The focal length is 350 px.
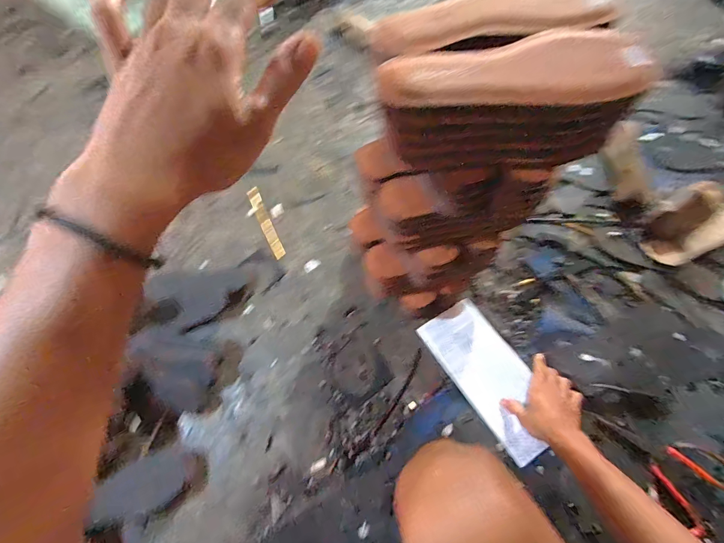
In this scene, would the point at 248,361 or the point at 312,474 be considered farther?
the point at 248,361

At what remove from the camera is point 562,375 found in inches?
23.94

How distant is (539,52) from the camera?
0.933ft

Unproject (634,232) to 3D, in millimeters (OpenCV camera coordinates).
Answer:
(580, -84, 749)

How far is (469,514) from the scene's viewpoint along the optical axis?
0.815 feet

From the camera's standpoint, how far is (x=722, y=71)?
2.895ft

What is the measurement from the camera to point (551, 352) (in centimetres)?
66.6

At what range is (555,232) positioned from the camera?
77.3 centimetres

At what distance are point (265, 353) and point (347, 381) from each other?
0.178m

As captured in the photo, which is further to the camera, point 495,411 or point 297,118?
point 297,118

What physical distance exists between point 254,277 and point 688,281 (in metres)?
0.888

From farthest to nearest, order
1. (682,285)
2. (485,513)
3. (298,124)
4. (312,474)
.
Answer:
(298,124) → (682,285) → (312,474) → (485,513)

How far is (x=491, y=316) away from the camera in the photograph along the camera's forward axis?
2.349 feet

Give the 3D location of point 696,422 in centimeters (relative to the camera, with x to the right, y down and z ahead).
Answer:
(55.2, 24.9, 58.0)

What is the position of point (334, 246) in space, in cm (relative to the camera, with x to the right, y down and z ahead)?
(-6.2, -5.6, 78.7)

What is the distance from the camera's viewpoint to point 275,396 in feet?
2.211

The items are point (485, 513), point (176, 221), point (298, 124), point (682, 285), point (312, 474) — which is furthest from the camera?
point (298, 124)

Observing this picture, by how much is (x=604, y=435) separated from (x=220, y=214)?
910 millimetres

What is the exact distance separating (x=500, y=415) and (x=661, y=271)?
0.452 meters

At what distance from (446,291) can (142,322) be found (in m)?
0.598

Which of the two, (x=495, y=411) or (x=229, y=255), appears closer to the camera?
(x=495, y=411)

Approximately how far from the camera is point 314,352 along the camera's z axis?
705 mm

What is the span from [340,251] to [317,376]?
267mm
